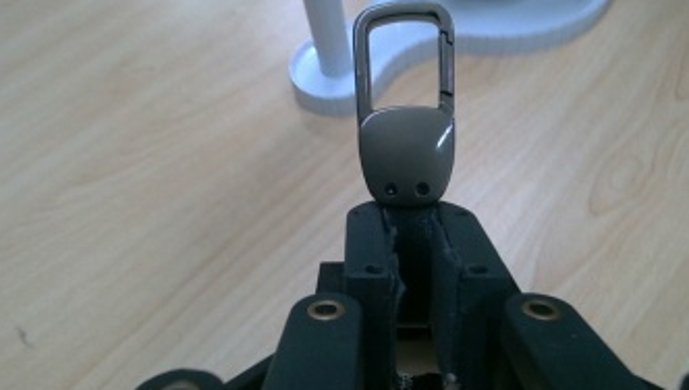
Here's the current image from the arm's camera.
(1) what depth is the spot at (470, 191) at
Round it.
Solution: 24 cm
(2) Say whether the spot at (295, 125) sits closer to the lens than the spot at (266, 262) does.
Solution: no
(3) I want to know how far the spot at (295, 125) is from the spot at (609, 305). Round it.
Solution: 19 cm
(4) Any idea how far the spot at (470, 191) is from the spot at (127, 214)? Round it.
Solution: 19 cm
